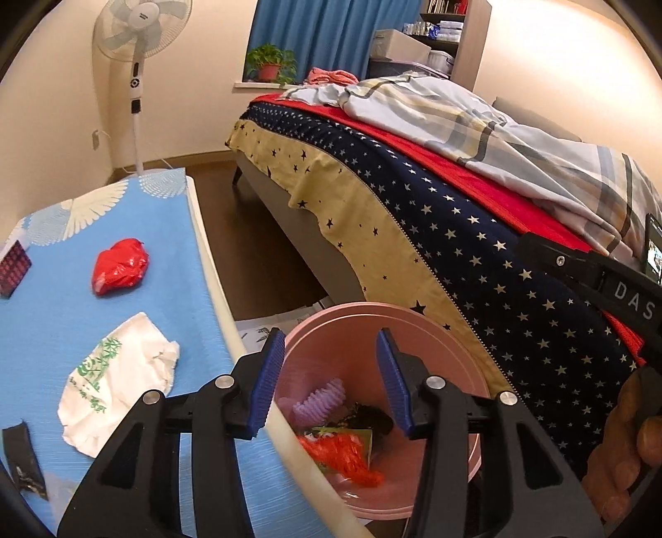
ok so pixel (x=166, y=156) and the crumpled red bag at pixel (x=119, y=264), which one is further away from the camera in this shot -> pixel (x=166, y=156)
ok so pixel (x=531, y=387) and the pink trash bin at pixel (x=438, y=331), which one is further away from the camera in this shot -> pink trash bin at pixel (x=438, y=331)
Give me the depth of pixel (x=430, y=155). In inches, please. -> 12.9
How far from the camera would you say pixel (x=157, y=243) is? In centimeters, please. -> 26.1
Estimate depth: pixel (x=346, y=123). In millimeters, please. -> 412
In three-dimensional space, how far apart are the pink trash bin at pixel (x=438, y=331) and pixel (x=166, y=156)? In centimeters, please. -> 154.8
